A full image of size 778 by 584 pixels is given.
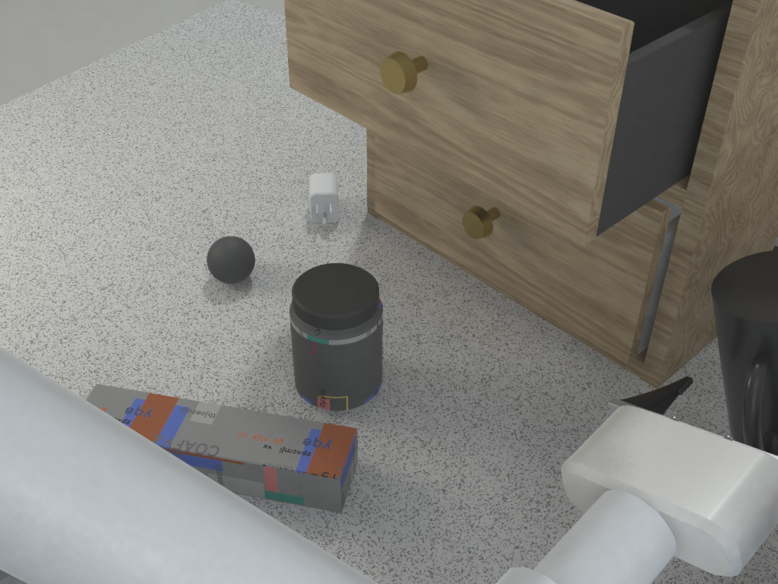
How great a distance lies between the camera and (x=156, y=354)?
2.576 feet

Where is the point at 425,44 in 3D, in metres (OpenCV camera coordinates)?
(0.024, -0.163, 0.626)

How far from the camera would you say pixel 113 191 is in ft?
3.192

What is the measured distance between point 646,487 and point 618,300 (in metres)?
0.249

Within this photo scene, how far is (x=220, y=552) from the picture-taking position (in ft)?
1.146

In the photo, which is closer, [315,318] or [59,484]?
[59,484]

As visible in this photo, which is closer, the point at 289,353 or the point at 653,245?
the point at 653,245

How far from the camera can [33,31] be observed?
277.8 centimetres

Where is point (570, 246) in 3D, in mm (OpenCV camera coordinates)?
(142, -35, 744)

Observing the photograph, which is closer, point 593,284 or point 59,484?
point 59,484

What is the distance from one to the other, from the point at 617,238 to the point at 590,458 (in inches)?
8.76

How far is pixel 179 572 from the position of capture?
33.9 centimetres

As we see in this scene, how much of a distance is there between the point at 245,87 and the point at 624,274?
1.989 feet

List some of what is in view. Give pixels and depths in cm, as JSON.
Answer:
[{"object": "box", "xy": [244, 445], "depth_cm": 66.0}, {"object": "charger", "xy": [324, 198], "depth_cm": 91.2}]

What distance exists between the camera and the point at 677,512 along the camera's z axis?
1.604ft

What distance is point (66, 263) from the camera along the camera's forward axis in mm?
879

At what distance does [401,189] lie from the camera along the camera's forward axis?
871 mm

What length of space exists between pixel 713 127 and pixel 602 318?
0.191 metres
